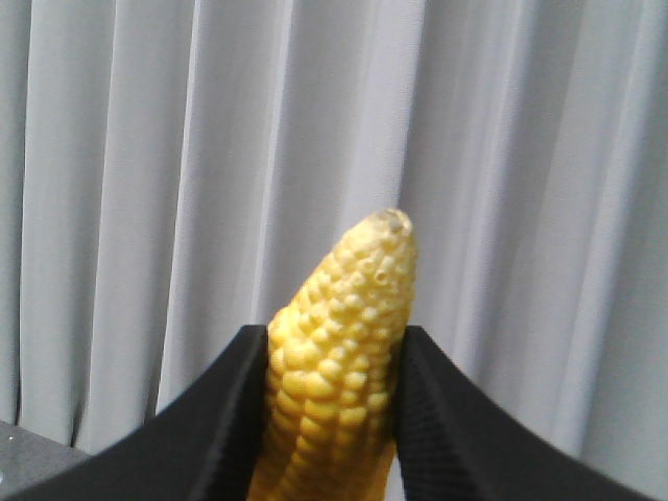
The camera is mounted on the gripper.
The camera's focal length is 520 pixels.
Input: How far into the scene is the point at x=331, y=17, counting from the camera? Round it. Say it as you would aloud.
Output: sixty-one centimetres
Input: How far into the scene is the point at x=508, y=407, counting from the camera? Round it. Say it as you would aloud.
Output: sixty-two centimetres
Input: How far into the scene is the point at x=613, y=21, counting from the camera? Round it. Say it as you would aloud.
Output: fifty-three centimetres
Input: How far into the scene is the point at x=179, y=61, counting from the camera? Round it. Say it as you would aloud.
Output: seventy-one centimetres
